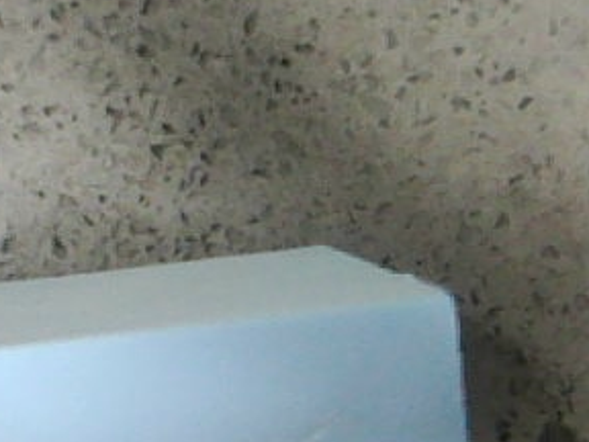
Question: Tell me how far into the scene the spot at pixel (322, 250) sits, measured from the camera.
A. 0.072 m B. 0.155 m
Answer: B. 0.155 m

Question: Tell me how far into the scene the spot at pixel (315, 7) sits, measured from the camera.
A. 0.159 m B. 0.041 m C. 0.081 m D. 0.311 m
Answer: A. 0.159 m

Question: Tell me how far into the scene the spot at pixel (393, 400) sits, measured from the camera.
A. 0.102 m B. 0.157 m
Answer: A. 0.102 m

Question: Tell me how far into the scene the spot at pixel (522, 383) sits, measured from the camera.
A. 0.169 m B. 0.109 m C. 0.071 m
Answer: A. 0.169 m

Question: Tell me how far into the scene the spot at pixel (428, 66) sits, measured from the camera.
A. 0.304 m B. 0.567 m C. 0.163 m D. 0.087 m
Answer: C. 0.163 m

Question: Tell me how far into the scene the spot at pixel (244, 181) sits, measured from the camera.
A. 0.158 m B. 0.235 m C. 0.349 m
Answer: A. 0.158 m

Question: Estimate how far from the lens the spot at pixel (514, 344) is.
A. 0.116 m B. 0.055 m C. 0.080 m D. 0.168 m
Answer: D. 0.168 m

